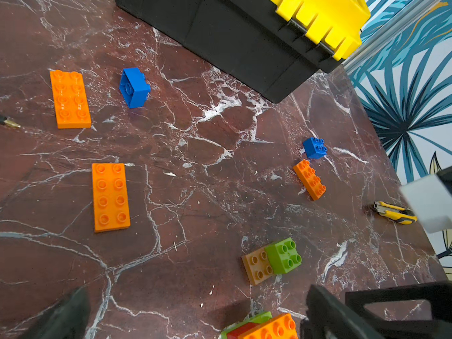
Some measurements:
**Question:** Using only one horizontal arrow key, which one, left or right, walks a crosshair from the lime green brick at pixel (284, 257) onto the small blue brick at pixel (134, 87)?
**Answer:** left

**Question:** Reading the camera's view from left to right, is the gripper reached after the small blue brick at pixel (134, 87)?
**Answer:** yes

